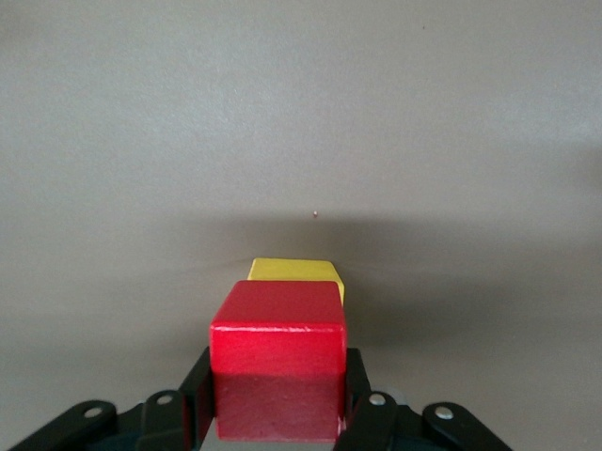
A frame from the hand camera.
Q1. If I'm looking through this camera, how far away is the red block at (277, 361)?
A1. 13 centimeters

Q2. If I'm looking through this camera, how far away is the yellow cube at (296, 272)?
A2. 21 centimeters

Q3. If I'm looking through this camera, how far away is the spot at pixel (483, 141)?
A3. 23 centimeters

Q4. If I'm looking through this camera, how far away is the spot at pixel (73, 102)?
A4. 21 centimeters

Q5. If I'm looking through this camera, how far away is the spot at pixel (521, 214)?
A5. 24 centimeters

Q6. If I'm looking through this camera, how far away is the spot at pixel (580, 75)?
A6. 22 centimeters

